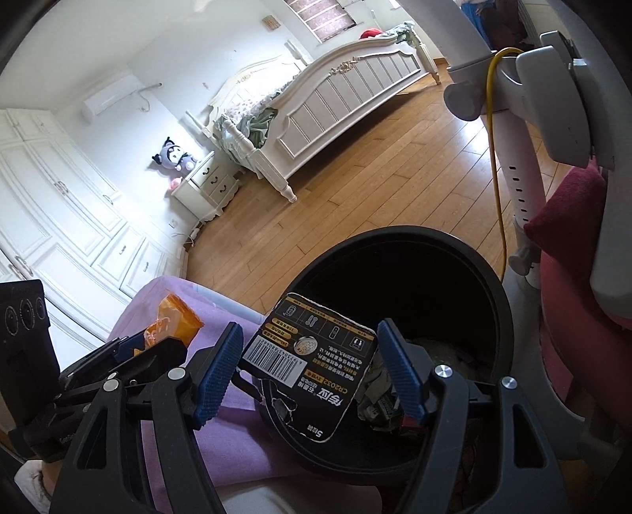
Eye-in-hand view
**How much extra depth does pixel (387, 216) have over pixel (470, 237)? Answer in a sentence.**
The gap is 30.4 cm.

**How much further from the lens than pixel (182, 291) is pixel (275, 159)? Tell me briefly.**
by 113.6 cm

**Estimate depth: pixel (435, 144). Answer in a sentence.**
The depth is 106.5 cm.

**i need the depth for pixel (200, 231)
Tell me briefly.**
274.1 cm.

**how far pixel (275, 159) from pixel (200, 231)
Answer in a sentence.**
It comes to 173.3 cm.

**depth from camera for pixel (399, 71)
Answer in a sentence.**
The depth is 142.0 cm.

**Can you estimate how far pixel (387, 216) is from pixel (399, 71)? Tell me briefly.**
150.7 cm or so.

